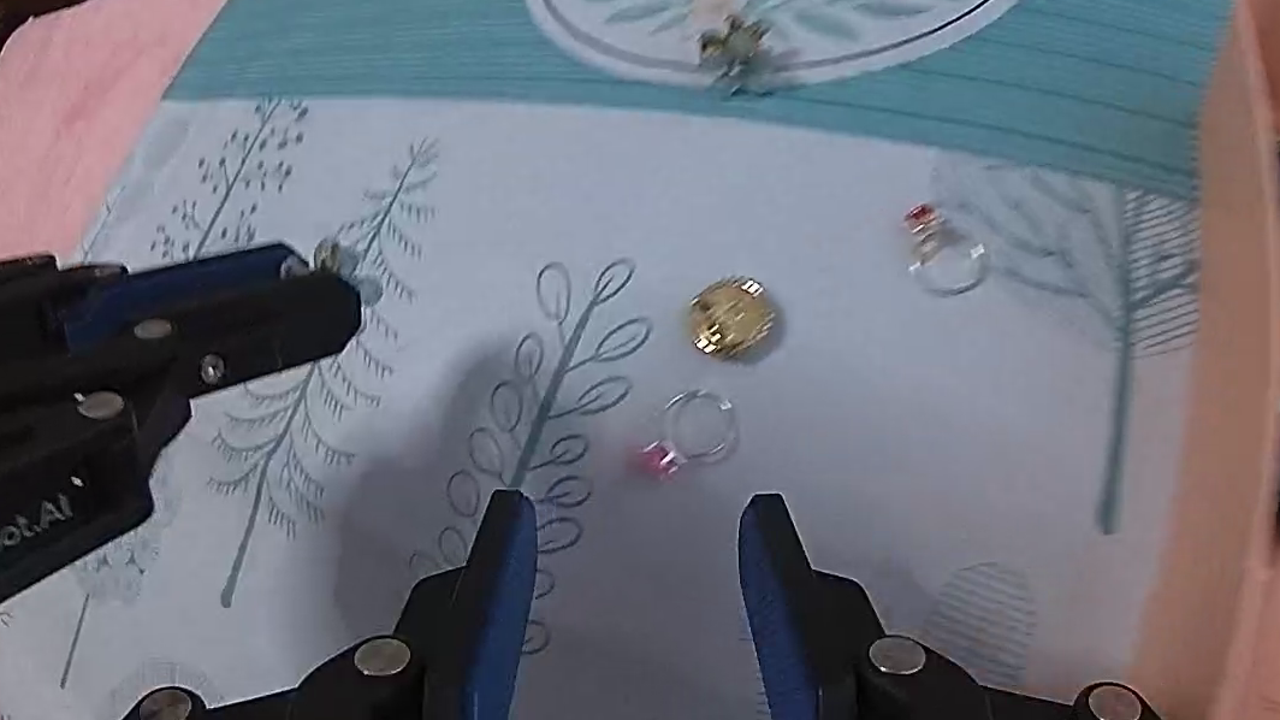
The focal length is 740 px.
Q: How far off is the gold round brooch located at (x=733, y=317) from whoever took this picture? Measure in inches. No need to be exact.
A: 7 in.
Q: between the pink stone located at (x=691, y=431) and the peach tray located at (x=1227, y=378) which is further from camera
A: The pink stone.
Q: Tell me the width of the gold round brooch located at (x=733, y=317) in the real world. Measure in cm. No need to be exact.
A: 2 cm.
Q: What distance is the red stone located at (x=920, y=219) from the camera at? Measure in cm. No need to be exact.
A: 16 cm.
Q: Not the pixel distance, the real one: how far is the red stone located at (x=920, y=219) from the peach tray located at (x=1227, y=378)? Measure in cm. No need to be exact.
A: 8 cm.
